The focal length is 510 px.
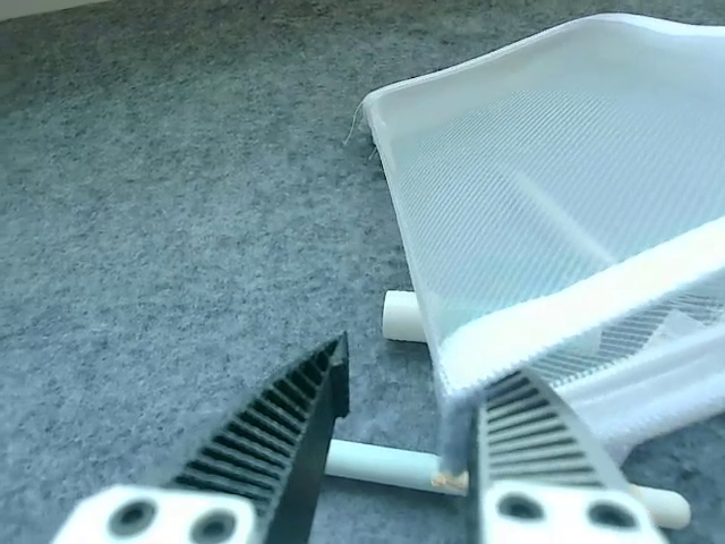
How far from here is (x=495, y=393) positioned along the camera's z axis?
0.099 metres

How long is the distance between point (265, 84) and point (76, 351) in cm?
19.6

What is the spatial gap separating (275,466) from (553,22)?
352 mm

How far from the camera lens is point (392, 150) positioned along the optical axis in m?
0.278

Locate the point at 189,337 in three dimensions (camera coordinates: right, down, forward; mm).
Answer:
(-76, 29, 226)

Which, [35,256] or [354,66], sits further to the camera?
[354,66]

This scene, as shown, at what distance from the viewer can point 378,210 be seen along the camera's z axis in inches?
10.23

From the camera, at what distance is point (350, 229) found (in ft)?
0.833

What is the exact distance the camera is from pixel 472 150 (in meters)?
0.261

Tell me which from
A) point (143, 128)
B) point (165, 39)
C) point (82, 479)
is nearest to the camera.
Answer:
point (82, 479)

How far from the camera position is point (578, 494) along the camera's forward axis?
0.075 meters

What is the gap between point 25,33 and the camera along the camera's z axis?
38.9 centimetres

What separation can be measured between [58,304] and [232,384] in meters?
0.100

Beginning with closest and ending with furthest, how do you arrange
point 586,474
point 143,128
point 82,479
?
point 586,474 < point 82,479 < point 143,128

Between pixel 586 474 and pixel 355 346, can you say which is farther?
pixel 355 346

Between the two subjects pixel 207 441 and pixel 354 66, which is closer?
pixel 207 441

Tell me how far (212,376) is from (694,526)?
18.3cm

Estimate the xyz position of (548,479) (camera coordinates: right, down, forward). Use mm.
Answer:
(28, 32, 79)

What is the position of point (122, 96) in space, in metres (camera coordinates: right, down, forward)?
(-0.155, -0.112, 0.332)

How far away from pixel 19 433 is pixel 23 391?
19mm

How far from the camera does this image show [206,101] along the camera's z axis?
32.3cm

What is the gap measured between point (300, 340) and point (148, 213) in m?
0.117

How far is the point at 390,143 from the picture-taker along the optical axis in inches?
11.09
